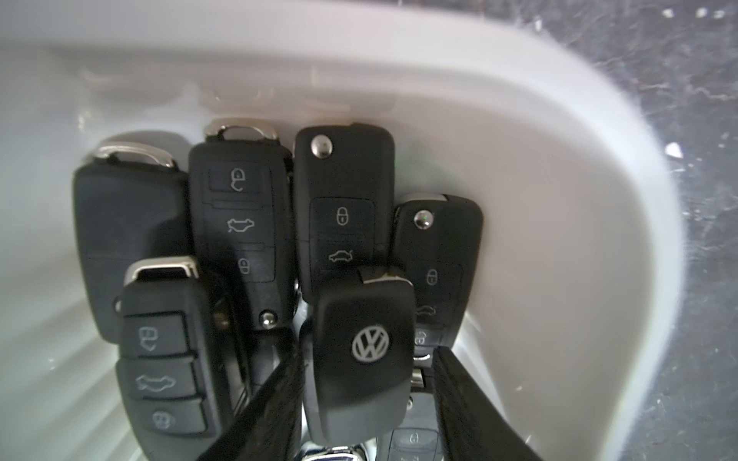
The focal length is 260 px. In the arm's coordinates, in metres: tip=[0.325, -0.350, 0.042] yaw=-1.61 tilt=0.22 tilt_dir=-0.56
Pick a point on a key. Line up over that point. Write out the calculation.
Key: pixel (364, 371)
Where the gripper would land: (368, 366)
Offset right in the picture ≈ -0.002 m
Offset up in the picture ≈ 0.011 m
Picture right, in the arm's axes = (cos(yaw), sin(yaw)) = (cos(-1.61), sin(-1.61)) = (-0.039, -0.999)
Picture up, in the arm's axes = (-sin(yaw), cos(yaw)) = (0.999, -0.039)
Move = offset right × picture right + offset up × picture up = -0.002 × (-0.039, -0.999) + 0.011 × (0.999, -0.039) = (0.011, 0.002) m
Goal = tip + move = (0.325, -0.350) + (0.011, 0.002) = (0.336, -0.348) m
Distance to move = √(0.011² + 0.002²) = 0.011 m
Lined up before the move (within 0.02 m)? 0.011 < 0.02, so yes
